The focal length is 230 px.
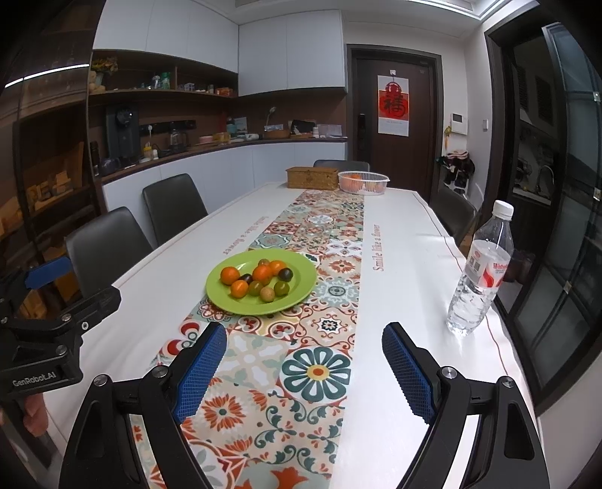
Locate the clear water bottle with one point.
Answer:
(480, 271)

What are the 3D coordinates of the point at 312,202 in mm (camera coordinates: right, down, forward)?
(33, -230, 920)

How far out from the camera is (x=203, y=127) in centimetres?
179.5

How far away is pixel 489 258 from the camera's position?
23.6 centimetres

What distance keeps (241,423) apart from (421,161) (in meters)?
2.56

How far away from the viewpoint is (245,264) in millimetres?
495

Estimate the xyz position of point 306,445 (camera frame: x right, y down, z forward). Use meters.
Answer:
(0.002, 0.200, 0.191)

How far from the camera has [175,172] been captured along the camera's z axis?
1.14m

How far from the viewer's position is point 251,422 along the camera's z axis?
214 millimetres

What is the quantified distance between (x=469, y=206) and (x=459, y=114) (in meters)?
1.83

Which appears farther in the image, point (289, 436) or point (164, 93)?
point (164, 93)

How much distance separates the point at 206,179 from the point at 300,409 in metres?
1.56

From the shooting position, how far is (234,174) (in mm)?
1755

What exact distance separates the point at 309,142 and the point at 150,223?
1.47 meters

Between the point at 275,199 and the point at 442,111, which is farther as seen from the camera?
the point at 442,111

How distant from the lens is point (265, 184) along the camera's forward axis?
1276 millimetres

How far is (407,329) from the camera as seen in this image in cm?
33.4

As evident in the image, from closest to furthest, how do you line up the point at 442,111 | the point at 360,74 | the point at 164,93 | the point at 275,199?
the point at 275,199 → the point at 164,93 → the point at 442,111 → the point at 360,74
